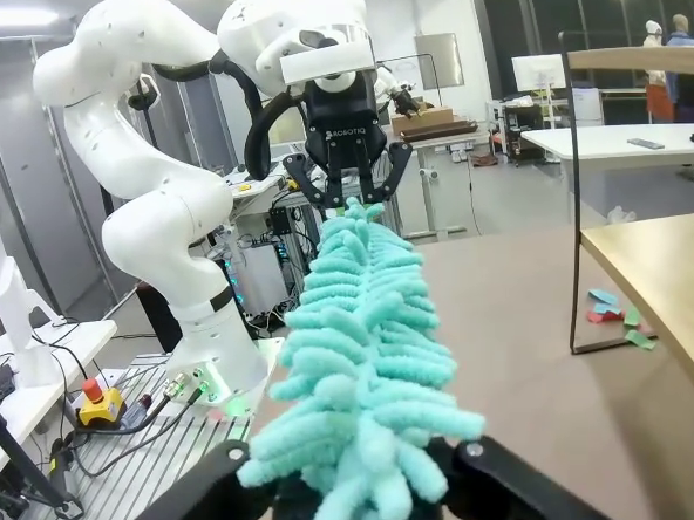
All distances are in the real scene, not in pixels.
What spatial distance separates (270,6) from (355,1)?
9.8 cm

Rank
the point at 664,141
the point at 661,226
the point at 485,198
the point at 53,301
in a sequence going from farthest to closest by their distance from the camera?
the point at 485,198 → the point at 53,301 → the point at 664,141 → the point at 661,226

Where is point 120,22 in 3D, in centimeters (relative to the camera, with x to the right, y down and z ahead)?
(-32.9, -35.1, 48.7)

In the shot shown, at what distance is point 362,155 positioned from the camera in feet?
1.355

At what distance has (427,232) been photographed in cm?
313.5

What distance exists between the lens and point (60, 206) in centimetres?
300.9

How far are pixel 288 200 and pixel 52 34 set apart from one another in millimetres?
2895

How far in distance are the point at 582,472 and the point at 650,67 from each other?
0.335 meters

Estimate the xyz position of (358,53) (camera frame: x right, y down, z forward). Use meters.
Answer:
(0.009, -0.174, 0.327)

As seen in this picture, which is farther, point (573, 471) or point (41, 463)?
point (41, 463)

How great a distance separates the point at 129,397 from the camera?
2.619ft

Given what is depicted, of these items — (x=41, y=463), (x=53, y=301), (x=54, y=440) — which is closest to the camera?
(x=41, y=463)

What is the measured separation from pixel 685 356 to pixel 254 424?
1.468ft

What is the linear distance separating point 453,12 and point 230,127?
369.8 centimetres

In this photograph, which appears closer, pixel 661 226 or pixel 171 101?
pixel 661 226

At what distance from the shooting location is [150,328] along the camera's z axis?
284.0 cm

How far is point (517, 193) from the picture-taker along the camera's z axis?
366.6 cm

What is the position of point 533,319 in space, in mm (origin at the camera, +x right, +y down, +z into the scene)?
(260, 80, 543)

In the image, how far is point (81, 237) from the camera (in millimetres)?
3249

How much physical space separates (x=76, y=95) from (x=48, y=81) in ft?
0.194

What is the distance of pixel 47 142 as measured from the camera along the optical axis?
285.9 centimetres

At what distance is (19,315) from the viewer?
2.224 feet

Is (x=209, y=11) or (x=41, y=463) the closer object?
(x=41, y=463)
